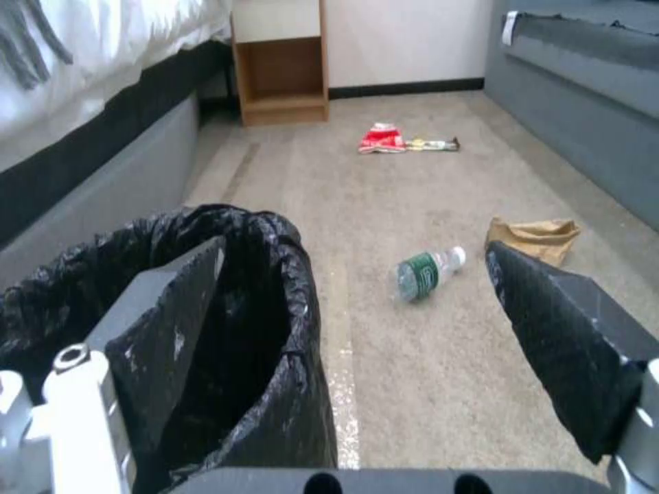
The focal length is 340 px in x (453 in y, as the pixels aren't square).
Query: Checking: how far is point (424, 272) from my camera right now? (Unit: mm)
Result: 619 millimeters
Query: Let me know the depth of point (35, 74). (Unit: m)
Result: 0.474 meters
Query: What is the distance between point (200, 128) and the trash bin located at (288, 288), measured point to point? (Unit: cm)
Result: 148.7 centimeters
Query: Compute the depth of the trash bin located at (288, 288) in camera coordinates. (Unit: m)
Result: 0.244 meters
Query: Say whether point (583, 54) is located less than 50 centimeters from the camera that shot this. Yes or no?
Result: No
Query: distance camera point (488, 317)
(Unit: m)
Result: 0.602 meters
